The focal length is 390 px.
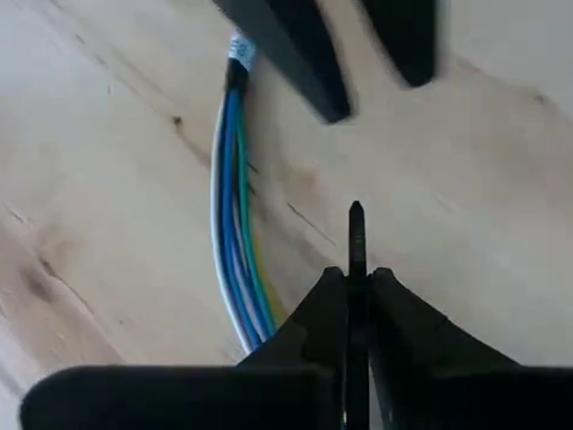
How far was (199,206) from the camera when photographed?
6.46 inches

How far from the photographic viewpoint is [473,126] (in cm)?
13.4

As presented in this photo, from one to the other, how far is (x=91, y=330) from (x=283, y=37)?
6.03 inches

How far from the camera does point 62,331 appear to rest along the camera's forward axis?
17.7 centimetres

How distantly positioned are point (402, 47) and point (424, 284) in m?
0.08

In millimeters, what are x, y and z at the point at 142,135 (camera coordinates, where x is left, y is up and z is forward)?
(64, 35, 178)

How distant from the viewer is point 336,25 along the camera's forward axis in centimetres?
15.6

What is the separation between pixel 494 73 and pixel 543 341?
0.09 meters

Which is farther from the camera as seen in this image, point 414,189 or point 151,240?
point 151,240

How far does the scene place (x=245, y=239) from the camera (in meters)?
0.15

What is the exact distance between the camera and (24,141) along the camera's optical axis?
0.20 m

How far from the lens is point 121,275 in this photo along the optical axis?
17.1 centimetres

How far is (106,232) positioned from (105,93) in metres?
0.07

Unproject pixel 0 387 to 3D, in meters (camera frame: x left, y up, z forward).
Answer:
(0.128, -0.078, 0.183)

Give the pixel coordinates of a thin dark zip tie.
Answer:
(355,233)

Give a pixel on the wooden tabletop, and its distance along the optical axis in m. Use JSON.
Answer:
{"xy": [533, 239], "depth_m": 0.123}

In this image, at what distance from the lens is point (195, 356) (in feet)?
0.51

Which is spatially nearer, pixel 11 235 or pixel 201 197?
pixel 201 197

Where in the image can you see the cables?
(232, 227)
